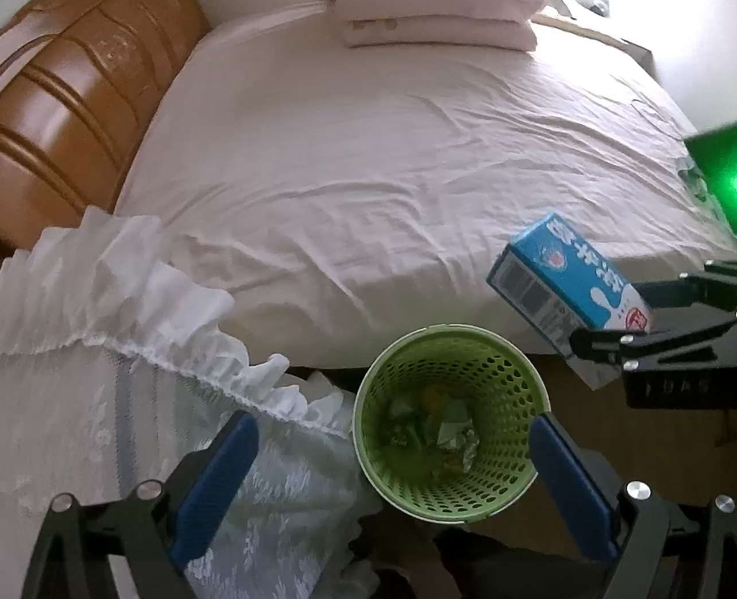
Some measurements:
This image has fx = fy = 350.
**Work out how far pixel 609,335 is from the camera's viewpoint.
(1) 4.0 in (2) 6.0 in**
2

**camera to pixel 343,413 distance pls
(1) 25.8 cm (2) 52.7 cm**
2

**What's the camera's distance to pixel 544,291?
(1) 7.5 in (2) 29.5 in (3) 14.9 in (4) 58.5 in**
1

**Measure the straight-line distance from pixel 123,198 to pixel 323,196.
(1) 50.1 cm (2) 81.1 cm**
1

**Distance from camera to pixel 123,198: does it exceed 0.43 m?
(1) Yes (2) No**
1

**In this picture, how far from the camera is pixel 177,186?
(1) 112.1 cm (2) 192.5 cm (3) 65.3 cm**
3

